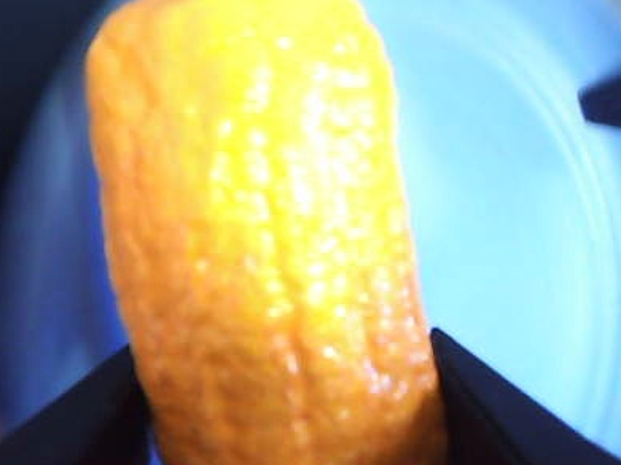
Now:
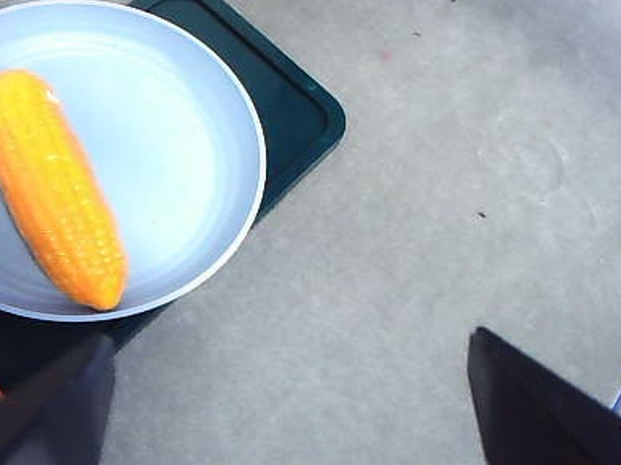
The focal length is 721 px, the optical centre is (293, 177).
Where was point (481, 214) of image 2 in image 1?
out of view
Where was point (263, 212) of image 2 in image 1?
hidden
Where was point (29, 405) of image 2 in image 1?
on the gripper
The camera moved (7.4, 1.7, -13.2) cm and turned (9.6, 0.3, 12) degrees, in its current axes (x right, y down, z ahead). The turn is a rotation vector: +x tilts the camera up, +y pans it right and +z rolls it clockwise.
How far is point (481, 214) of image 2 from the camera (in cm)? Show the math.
In image 1: out of view, so can't triangulate
Depth ≈ 48.6 cm
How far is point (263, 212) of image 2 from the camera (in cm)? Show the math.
In image 1: hidden, so can't triangulate
Depth ≈ 44.4 cm
